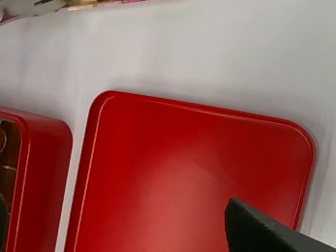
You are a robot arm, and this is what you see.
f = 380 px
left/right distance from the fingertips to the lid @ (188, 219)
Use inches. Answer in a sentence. I'd say 2.1 inches right.
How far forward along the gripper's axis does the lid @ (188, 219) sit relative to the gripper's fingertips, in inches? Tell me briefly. 2.8 inches more.
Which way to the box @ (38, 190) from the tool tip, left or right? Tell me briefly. Going by the photo, left.
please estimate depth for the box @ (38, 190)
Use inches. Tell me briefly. Around 13.2 inches.
